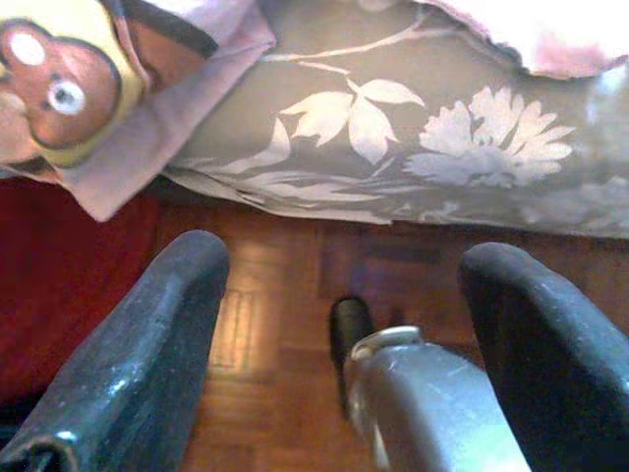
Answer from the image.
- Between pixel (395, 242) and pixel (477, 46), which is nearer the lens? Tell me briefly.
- pixel (477, 46)
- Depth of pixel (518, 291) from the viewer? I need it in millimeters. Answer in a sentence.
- I'd say 76 mm.
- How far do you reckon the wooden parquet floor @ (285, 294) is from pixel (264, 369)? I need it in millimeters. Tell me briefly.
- 131 mm or so.
